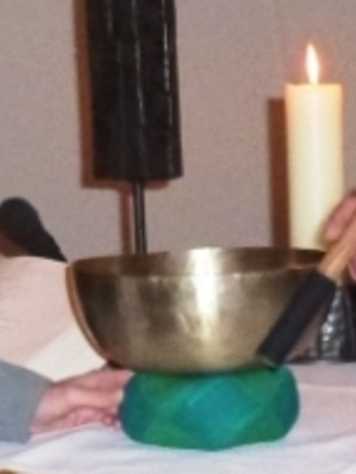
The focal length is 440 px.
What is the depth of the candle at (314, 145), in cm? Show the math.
Edges: (311, 43), (314, 248)
Real size ≈ 26.4 cm
Size in the image = √((314 - 311)² + (248 - 43)²) = 205 px
Distance from the camera = focal length · real size / size in the image = 440 · 26.4 / 205 = 56.7 cm
